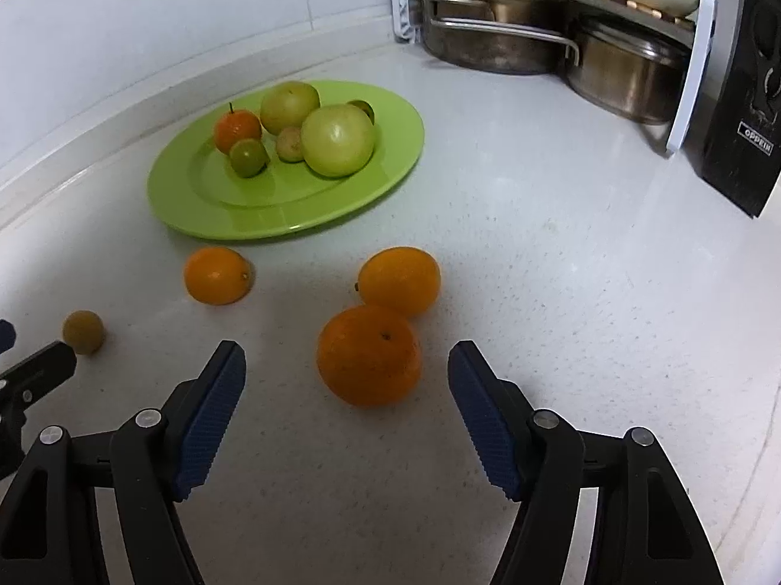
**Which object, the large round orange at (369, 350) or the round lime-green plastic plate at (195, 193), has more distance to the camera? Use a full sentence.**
Seen from the camera, of the large round orange at (369, 350) and the round lime-green plastic plate at (195, 193) the further one is the round lime-green plastic plate.

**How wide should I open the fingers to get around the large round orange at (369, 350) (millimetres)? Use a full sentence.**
For the large round orange at (369, 350), the width is 39 millimetres.

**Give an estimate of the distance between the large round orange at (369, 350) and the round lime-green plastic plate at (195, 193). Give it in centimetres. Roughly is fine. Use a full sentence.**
The segment joining the large round orange at (369, 350) and the round lime-green plastic plate at (195, 193) has a length of 19 centimetres.

